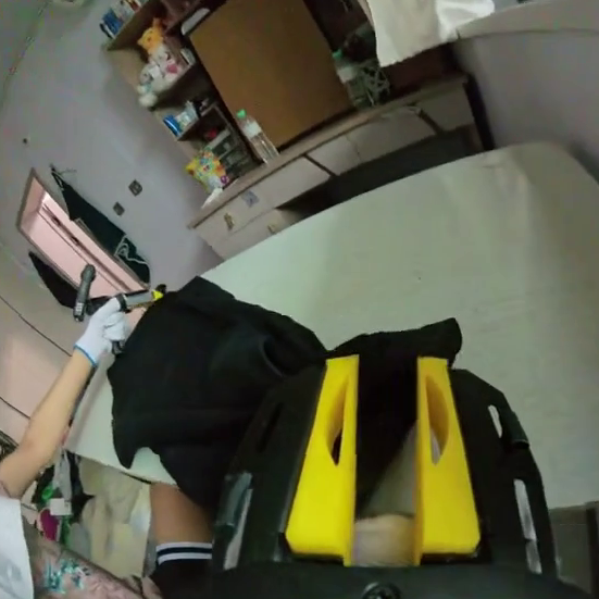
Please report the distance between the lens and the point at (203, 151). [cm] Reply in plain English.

From the viewpoint of this photo, the point at (203, 151) is 175 cm away.

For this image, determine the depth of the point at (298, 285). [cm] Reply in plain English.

The distance from the camera to the point at (298, 285) is 45 cm.

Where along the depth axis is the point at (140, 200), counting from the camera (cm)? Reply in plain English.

The distance from the camera to the point at (140, 200) is 237 cm.

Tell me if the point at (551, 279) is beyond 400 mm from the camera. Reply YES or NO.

NO.

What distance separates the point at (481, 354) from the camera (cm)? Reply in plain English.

Relative to the camera, the point at (481, 354) sits at a depth of 20 cm.

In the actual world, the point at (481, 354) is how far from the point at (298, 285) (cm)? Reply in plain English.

Straight-line distance, the point at (481, 354) to the point at (298, 285): 29 cm.

